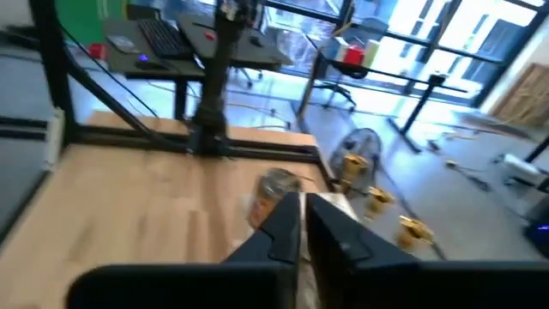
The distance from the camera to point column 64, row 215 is 0.579 meters.
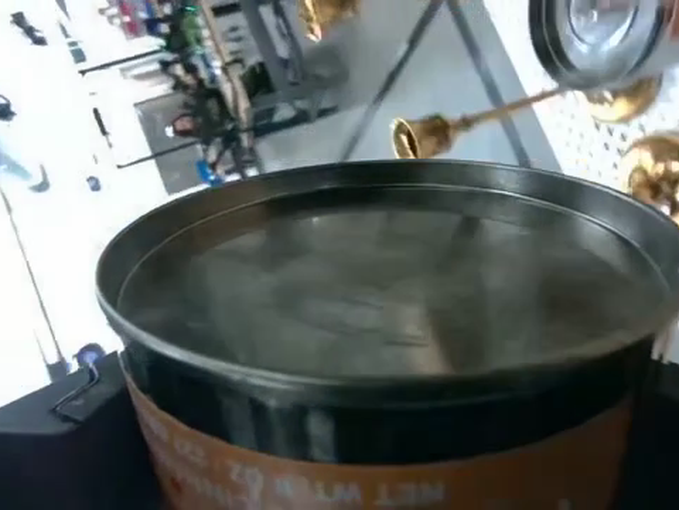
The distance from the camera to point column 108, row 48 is 2.923 meters.
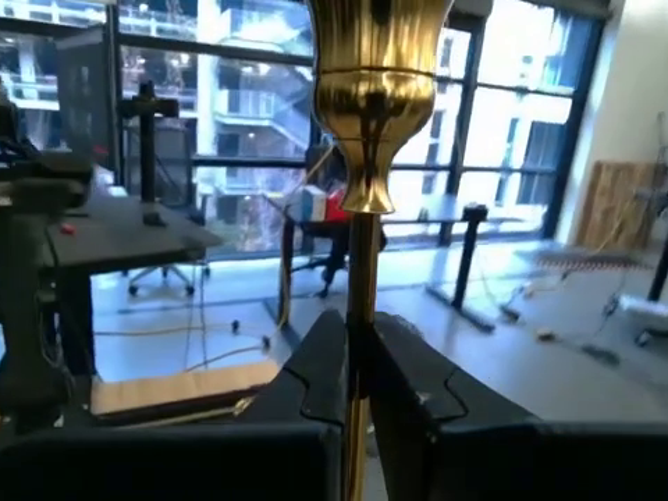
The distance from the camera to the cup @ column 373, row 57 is 0.087 meters.
